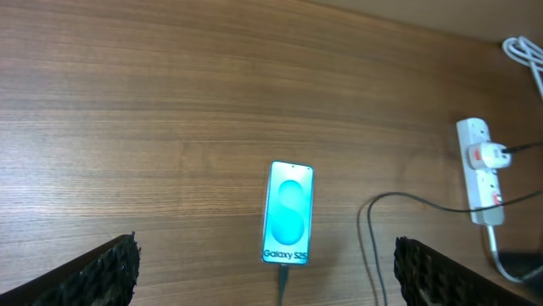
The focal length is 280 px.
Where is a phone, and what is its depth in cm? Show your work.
Pixel: (289, 201)
Edges: (284, 263), (291, 163)
Size in the image = sqrt((291 - 284)^2 + (263 - 163)^2) = 100 px
Real size ≈ 14.4 cm
Distance from the camera = focal length * real size / size in the image = 280 * 14.4 / 100 = 40.3 cm
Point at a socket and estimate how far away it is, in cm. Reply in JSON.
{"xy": [472, 127], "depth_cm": 53.7}
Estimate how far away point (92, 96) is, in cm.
36.7
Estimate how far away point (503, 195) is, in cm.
55.7
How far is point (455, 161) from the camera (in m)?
0.54
